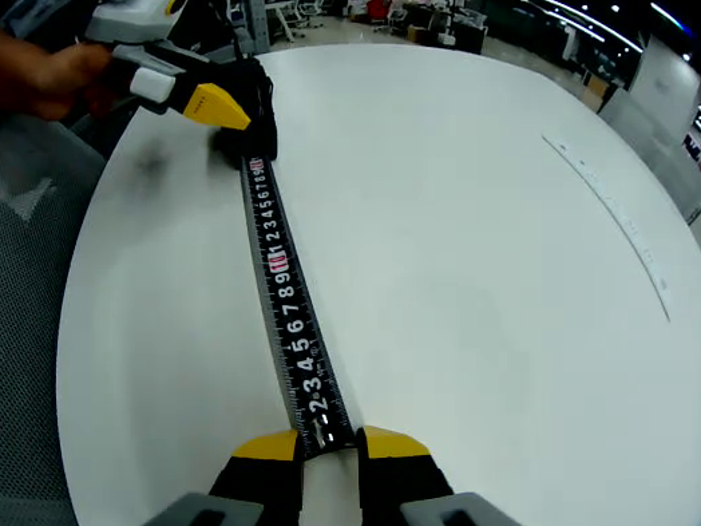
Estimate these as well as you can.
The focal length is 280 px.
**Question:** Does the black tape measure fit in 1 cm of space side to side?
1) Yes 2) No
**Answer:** 2)

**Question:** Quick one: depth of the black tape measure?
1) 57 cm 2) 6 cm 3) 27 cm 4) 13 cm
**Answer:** 4)

